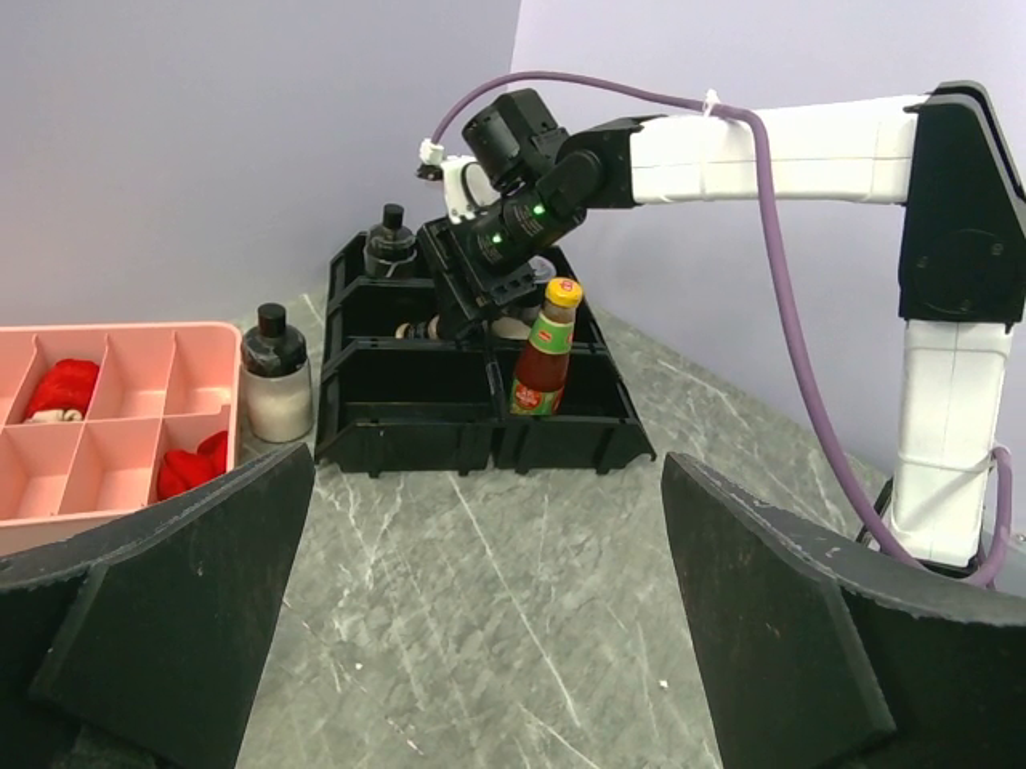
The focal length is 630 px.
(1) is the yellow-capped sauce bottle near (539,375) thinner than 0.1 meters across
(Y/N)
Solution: Y
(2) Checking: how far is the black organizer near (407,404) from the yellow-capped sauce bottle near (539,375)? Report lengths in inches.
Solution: approx. 6.8 inches
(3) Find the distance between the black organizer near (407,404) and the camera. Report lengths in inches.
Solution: approx. 27.7 inches
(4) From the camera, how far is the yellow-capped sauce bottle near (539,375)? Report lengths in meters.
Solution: approx. 0.614 meters
